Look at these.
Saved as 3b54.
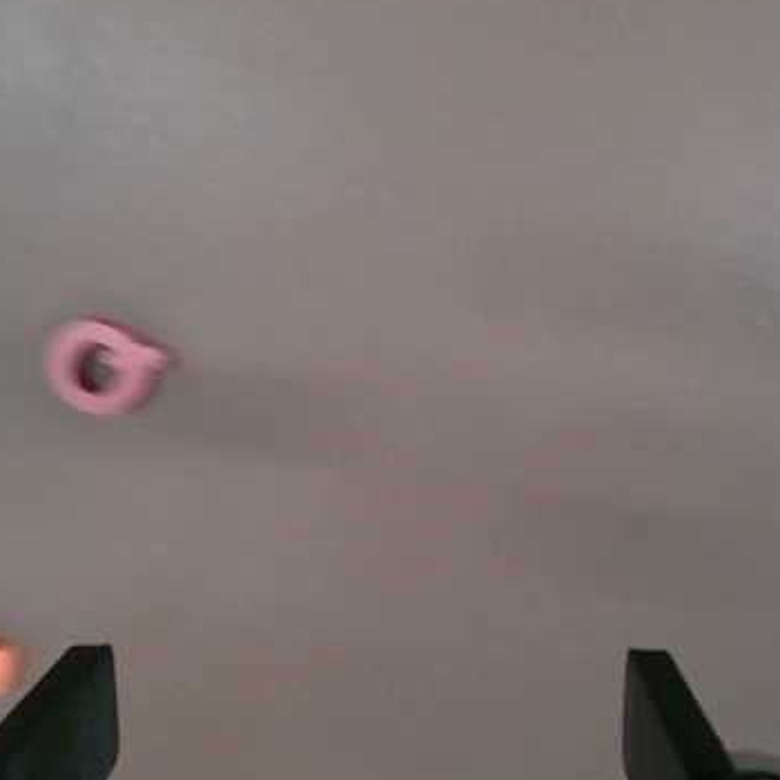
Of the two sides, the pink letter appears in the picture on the left.
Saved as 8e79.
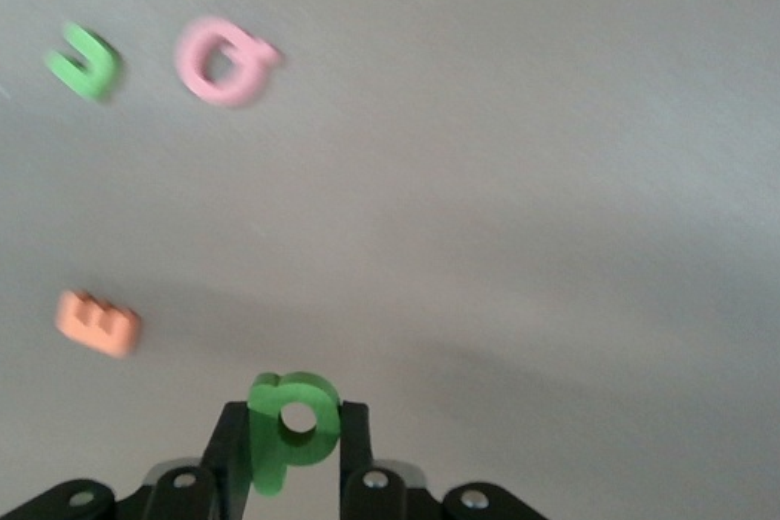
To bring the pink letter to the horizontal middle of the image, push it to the right.
